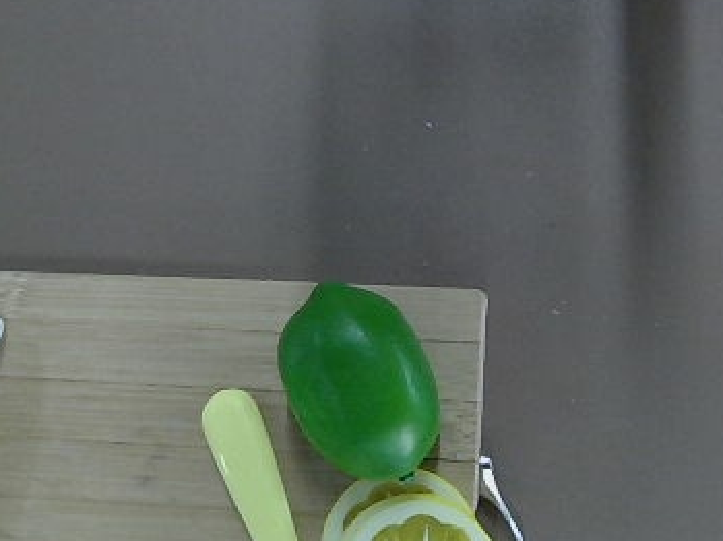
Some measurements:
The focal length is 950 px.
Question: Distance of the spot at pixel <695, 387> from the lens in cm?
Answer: 35.8 centimeters

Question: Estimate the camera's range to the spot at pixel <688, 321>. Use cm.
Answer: 36.2 centimeters

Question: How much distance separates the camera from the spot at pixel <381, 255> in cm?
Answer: 38.5 centimeters

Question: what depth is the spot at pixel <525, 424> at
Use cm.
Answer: 36.6 centimeters

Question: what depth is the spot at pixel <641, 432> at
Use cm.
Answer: 35.9 centimeters

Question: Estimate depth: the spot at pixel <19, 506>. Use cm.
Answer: 37.6 centimeters

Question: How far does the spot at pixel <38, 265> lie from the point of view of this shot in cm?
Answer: 40.6 centimeters

